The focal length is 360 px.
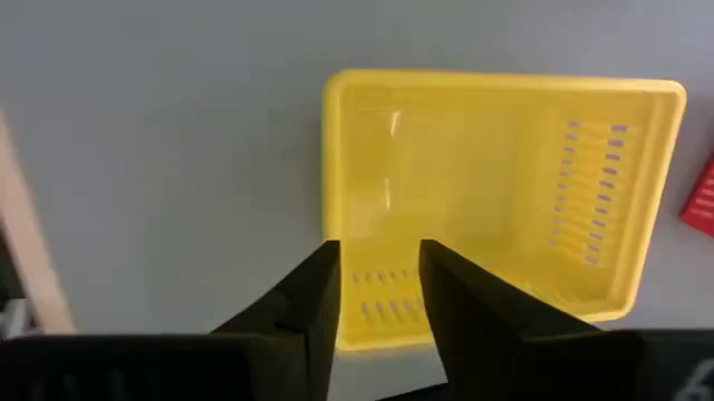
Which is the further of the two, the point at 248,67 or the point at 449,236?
the point at 449,236

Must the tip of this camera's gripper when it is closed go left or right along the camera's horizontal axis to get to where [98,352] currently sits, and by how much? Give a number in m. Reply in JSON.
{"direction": "left", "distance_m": 0.034}

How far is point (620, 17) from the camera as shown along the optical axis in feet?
0.634

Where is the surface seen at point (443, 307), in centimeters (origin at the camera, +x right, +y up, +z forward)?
(2.1, -2.6, 8.7)

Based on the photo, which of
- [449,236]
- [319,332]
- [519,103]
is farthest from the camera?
[449,236]

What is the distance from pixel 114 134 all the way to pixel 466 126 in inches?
6.81

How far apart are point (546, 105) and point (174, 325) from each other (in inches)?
8.99

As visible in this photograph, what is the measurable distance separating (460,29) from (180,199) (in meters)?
0.165

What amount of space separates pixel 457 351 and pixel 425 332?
0.226 feet

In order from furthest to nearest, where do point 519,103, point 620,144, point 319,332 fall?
point 519,103
point 620,144
point 319,332

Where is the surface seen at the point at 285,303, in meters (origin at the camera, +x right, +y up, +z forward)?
(-0.013, -0.019, 0.068)

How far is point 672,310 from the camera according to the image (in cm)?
25.9

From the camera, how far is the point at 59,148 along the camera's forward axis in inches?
6.62

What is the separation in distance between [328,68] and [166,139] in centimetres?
8.5

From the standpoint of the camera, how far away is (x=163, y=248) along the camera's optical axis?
0.618 feet

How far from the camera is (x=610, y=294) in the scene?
17.4cm

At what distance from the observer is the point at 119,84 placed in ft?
0.541

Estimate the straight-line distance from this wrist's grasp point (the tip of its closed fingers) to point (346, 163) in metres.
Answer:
0.085

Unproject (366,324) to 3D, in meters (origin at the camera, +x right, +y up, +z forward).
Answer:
(0.005, -0.052, 0.150)

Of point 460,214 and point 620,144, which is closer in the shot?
point 620,144

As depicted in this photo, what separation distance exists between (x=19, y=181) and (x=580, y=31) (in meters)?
0.290

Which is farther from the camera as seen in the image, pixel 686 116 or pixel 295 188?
pixel 686 116

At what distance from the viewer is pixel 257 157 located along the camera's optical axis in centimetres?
18.3

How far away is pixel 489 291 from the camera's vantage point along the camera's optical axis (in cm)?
7.4

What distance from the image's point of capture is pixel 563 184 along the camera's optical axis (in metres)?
0.190

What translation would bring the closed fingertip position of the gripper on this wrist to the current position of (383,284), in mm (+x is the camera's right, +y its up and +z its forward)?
(4, -25, 75)

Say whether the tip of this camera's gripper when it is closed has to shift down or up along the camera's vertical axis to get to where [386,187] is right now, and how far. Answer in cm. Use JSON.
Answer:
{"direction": "up", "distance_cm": 2.5}
